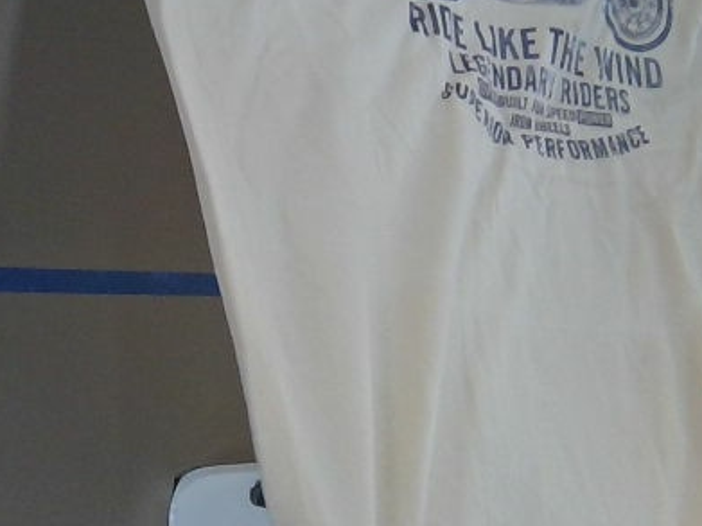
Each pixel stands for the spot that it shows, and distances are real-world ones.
- If I drew a straight line from the spot at (647,243) to the spot at (562,27), how long would it be?
- 0.112 metres
- What is the depth value of the spot at (6,514)?
- 0.329 metres
- Need depth of the spot at (647,243) from the camera.
- 0.420 metres
- Report the depth value at the spot at (562,27).
- 0.417 metres
- How far is the spot at (604,216) from the spot at (6,514)?
- 0.302 metres
